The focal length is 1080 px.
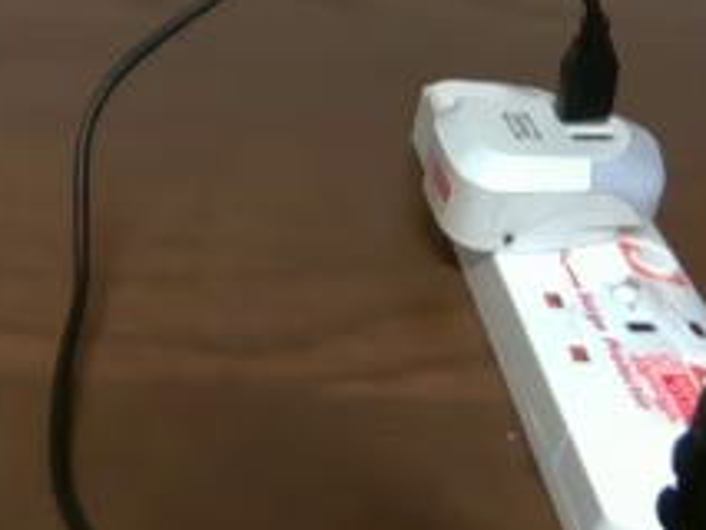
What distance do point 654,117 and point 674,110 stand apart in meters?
0.013

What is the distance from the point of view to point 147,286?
36.0 centimetres

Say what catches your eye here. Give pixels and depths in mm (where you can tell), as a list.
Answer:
- cable (84,256)
- strip (601,379): 332 mm
- plug (531,154): 356 mm

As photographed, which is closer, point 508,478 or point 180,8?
point 508,478

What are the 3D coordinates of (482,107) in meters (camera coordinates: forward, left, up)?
(0.373, -0.041, 0.053)

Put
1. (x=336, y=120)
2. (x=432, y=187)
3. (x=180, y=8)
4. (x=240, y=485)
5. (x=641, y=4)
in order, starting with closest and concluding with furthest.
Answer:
(x=240, y=485) < (x=432, y=187) < (x=336, y=120) < (x=180, y=8) < (x=641, y=4)

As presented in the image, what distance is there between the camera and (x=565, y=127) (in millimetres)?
366

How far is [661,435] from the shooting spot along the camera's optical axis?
318mm

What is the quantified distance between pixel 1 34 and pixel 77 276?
0.570 ft

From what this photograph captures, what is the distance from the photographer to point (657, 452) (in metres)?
0.314

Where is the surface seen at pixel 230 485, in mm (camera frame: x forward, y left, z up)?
(306, 35, -61)

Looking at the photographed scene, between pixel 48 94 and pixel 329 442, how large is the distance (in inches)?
8.03

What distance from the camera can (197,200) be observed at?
15.80 inches

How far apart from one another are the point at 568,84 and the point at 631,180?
0.035 meters

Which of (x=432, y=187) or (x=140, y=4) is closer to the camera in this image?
(x=432, y=187)

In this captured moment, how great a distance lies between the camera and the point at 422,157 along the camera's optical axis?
0.414 meters

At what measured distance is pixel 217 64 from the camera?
0.478 meters

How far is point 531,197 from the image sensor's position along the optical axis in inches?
13.98
